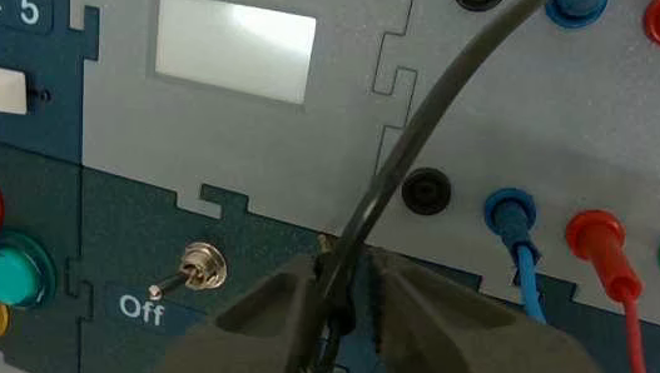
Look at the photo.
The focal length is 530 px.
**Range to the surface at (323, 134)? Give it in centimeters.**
15.8 cm

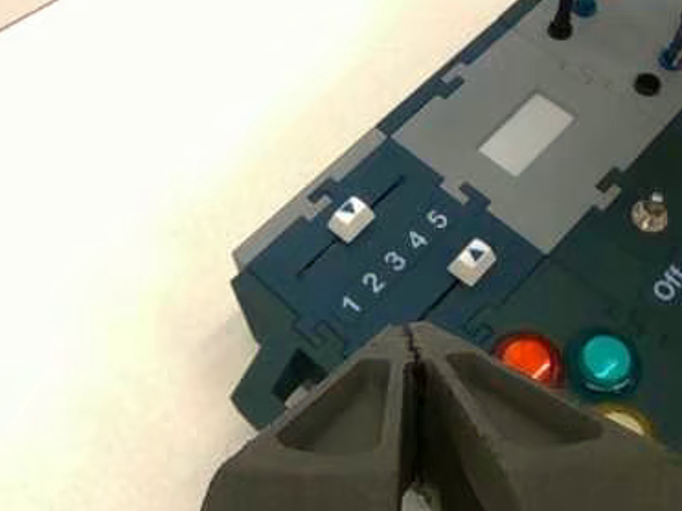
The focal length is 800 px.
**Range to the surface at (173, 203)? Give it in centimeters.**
47.4 cm

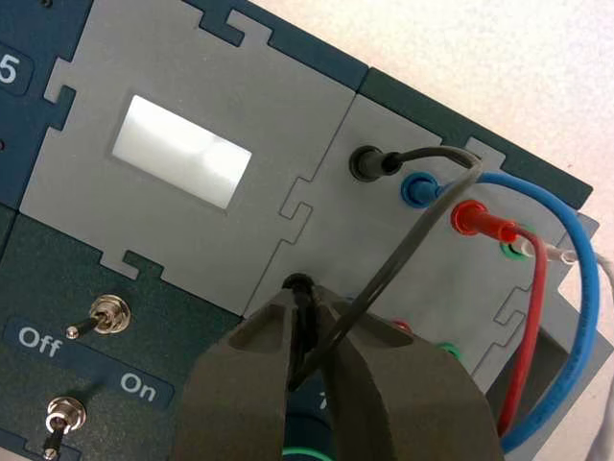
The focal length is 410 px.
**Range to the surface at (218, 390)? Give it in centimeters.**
7.2 cm

